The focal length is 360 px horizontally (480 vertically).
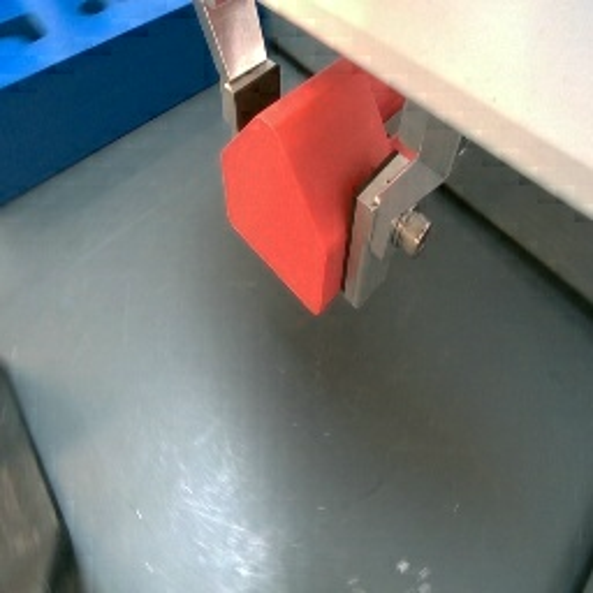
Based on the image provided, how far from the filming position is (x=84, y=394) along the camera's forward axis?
0.174 metres

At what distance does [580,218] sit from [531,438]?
0.319 feet

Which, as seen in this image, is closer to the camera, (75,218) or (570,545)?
(570,545)

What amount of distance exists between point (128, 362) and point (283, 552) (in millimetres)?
102

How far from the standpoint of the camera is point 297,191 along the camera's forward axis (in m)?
0.113

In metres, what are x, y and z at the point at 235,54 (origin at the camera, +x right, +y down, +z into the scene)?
(-0.019, -0.065, 0.128)

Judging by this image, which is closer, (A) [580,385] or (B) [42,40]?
(A) [580,385]

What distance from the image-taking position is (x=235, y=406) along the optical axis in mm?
174

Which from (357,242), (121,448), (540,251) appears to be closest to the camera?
(357,242)

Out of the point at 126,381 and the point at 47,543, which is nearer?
the point at 47,543

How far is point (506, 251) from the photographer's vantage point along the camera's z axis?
221 mm

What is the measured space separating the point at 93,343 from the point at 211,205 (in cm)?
9.3

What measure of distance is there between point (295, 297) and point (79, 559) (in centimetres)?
13.1

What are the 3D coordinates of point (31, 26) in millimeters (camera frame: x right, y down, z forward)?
(-171, -134, 237)

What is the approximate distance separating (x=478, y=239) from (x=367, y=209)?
0.499 ft

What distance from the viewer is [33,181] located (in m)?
0.232

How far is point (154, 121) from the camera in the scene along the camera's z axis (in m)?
0.268

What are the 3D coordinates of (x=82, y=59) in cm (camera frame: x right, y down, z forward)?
(-12.6, -10.8, 21.7)

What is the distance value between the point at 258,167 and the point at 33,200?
188 mm

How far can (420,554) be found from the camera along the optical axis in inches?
5.82

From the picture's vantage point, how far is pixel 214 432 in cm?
16.8

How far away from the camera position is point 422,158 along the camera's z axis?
10.4 cm

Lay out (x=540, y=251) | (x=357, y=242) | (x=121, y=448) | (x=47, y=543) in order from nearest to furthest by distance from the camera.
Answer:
1. (x=357, y=242)
2. (x=47, y=543)
3. (x=121, y=448)
4. (x=540, y=251)
